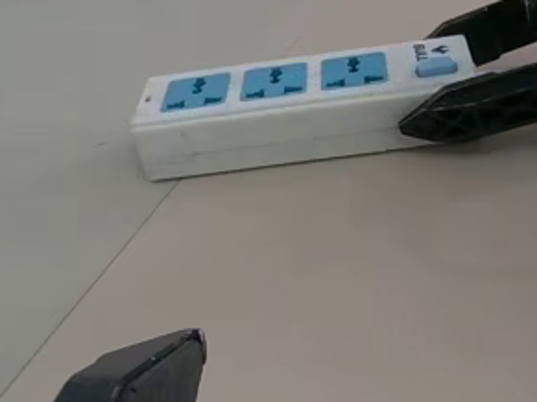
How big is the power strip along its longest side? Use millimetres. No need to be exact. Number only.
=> 152
